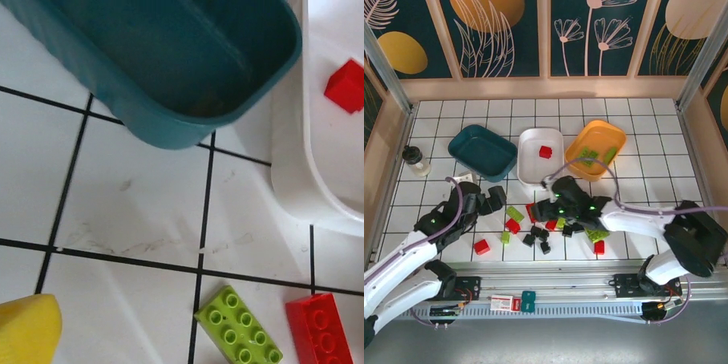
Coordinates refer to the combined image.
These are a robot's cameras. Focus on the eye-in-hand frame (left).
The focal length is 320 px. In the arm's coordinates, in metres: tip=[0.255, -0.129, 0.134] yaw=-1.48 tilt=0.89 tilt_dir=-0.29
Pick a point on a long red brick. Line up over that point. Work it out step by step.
Long red brick: pixel (321, 336)
Where the gripper would land: (132, 309)
Offset right in the image ≈ 0.130 m
Offset up in the image ≈ -0.020 m
Image right, in the arm's axes = (cos(yaw), sin(yaw)) = (cos(-1.48), sin(-1.48)) = (0.091, -0.996)
Image up, in the arm's axes = (-sin(yaw), cos(yaw)) = (0.996, 0.091)
Move = offset right × image right + offset up × image up = 0.130 × (0.091, -0.996) + (-0.020) × (0.996, 0.091) = (-0.008, -0.131) m
Goal = tip + move = (0.255, -0.129) + (-0.008, -0.131) = (0.247, -0.260) m
Distance to move = √((-0.008)² + (-0.131)²) = 0.131 m
Lined up before moving (within 0.02 m)? 0.131 ≥ 0.02, so no
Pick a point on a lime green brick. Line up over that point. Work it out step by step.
Lime green brick: pixel (238, 335)
Where the gripper would land: (132, 309)
Offset right in the image ≈ 0.069 m
Offset up in the image ≈ -0.017 m
Image right, in the arm's axes = (cos(yaw), sin(yaw)) = (cos(-1.48), sin(-1.48)) = (0.091, -0.996)
Image up, in the arm's axes = (-sin(yaw), cos(yaw)) = (0.996, 0.091)
Move = offset right × image right + offset up × image up = 0.069 × (0.091, -0.996) + (-0.017) × (0.996, 0.091) = (-0.011, -0.070) m
Goal = tip + move = (0.255, -0.129) + (-0.011, -0.070) = (0.244, -0.199) m
Distance to move = √((-0.011)² + (-0.070)²) = 0.071 m
Lined up before moving (within 0.02 m)? 0.071 ≥ 0.02, so no
